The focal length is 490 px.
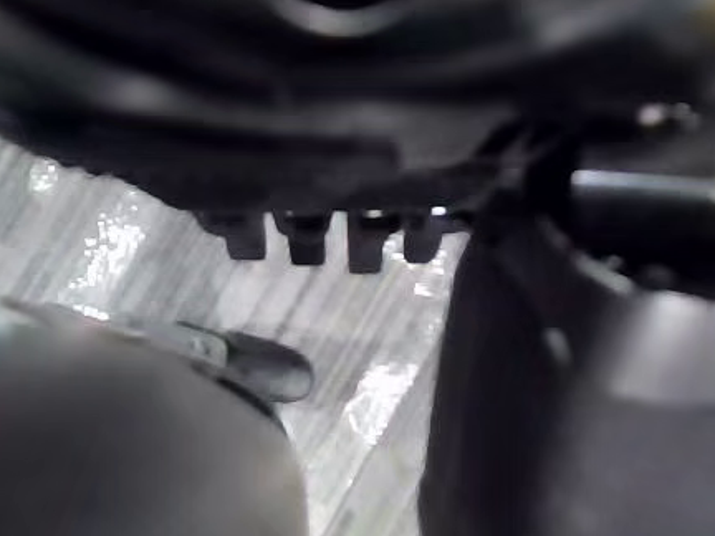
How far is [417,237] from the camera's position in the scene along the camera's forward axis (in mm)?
117

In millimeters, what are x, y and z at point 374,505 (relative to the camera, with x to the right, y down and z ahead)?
(22, 296, 591)

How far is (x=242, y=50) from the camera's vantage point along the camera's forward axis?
0.145 feet

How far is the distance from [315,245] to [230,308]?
48.3 cm

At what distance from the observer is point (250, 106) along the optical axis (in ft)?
0.158

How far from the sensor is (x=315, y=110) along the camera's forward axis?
48mm

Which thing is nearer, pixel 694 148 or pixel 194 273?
pixel 694 148

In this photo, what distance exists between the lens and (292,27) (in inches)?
1.70

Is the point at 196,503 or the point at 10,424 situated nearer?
the point at 10,424

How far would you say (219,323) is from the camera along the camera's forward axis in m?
0.571

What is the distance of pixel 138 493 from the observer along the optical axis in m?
0.080

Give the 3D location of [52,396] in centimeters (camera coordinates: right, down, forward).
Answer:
(-4.9, 2.0, 7.6)

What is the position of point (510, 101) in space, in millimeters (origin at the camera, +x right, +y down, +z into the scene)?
(14, -15, 49)

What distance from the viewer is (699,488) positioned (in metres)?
0.044

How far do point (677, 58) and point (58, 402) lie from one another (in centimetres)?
9.1

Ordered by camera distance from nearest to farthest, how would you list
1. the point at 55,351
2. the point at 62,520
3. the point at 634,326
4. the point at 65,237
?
the point at 634,326, the point at 62,520, the point at 55,351, the point at 65,237

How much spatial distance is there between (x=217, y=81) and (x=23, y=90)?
0.019m

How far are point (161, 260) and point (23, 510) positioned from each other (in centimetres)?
54.6

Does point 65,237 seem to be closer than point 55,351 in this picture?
No

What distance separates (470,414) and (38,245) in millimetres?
635

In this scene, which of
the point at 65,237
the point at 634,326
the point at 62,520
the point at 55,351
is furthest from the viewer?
the point at 65,237

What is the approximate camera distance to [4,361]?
0.239 ft
